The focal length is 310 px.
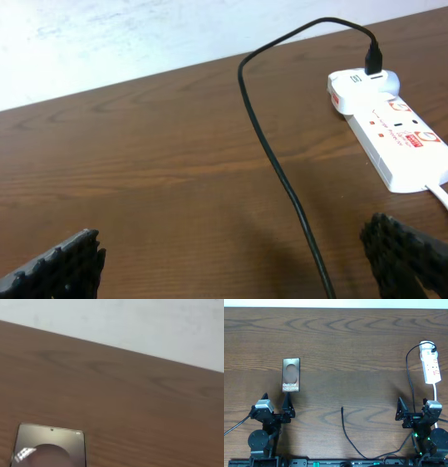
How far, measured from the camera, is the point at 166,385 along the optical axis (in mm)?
556

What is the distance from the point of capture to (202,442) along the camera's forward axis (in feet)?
1.443

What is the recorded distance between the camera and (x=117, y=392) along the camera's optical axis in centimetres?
48.7

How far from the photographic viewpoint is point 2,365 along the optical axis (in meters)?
0.455

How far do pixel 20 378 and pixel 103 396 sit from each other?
0.123m

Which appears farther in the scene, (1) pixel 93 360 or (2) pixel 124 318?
(2) pixel 124 318

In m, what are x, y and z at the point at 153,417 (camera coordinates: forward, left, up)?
(0.456, -0.059, -0.049)

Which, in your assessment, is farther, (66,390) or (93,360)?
(93,360)

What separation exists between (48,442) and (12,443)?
0.126 feet

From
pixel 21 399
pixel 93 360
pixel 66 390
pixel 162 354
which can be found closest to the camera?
pixel 21 399

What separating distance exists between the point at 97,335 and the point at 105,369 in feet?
0.344

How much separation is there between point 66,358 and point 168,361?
0.225 metres

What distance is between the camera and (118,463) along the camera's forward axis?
1.162ft

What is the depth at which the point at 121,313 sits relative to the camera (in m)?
0.597

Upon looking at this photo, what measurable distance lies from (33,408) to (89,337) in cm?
26.1

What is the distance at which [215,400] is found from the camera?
1.838ft

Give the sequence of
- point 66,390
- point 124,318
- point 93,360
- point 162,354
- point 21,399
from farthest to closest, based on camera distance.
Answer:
point 162,354 → point 124,318 → point 93,360 → point 66,390 → point 21,399

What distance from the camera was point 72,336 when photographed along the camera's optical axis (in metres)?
0.613

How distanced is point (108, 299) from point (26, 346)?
0.576 feet

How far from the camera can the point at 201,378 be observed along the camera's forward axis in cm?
62.4

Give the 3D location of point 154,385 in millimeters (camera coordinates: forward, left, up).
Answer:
(544, -72, -4)

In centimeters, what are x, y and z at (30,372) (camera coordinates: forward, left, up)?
(46.0, 12.2, 1.5)

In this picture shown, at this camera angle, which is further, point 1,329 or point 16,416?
point 1,329
